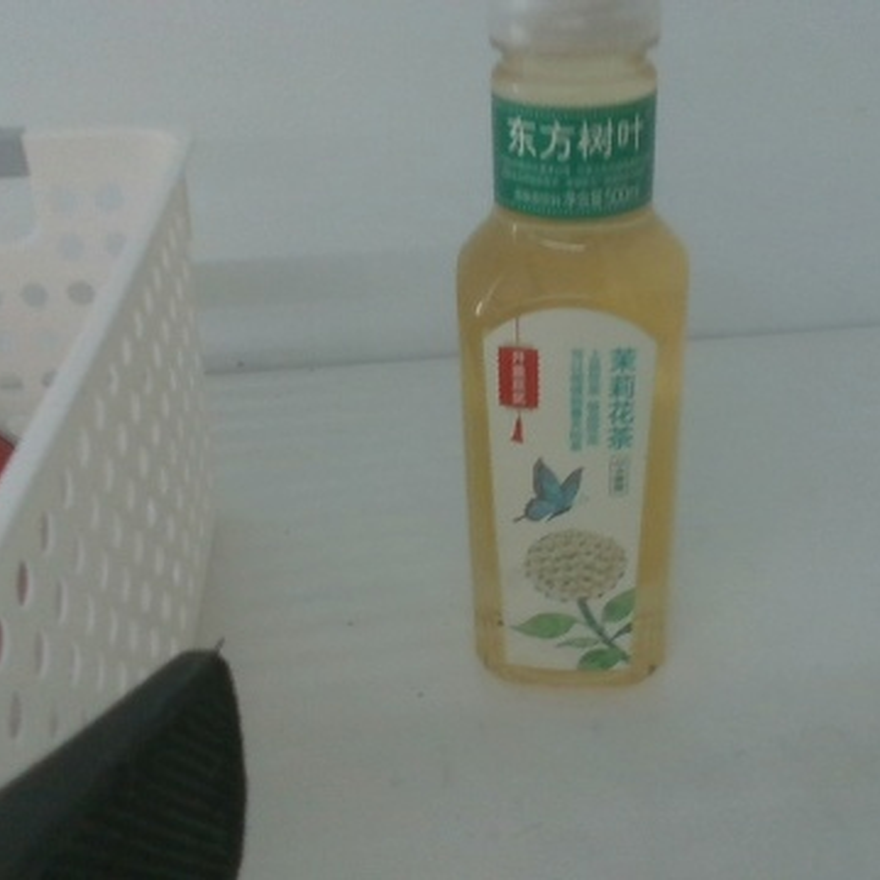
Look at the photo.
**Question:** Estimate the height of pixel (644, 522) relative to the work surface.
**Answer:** 67 mm

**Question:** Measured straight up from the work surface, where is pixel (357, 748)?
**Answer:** 0 mm

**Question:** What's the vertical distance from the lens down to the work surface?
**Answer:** 243 mm

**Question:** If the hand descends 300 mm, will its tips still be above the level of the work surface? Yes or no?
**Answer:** no

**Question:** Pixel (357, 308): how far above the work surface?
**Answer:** 28 mm

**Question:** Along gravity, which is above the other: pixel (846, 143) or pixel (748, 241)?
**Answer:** pixel (846, 143)

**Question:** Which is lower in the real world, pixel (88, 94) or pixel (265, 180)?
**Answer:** pixel (265, 180)

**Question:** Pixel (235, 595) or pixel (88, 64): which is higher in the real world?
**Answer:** pixel (88, 64)

